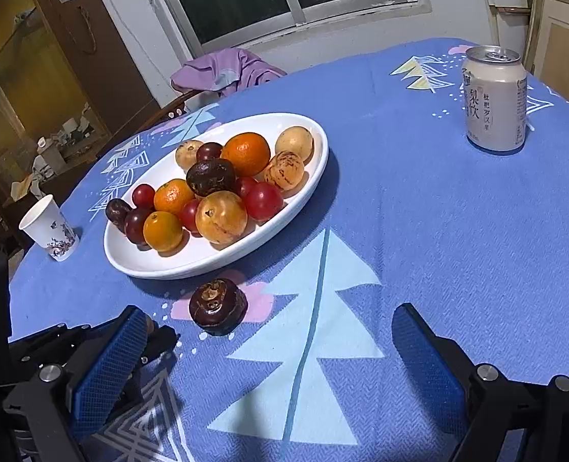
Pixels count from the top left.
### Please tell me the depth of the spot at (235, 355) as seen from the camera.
19.6 cm

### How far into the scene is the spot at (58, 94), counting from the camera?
111.1 cm

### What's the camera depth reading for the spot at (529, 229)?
17.6 cm

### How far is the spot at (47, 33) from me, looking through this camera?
76.3 cm

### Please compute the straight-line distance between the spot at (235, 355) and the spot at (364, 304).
9.1 cm

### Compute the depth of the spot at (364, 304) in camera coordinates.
19.1 cm

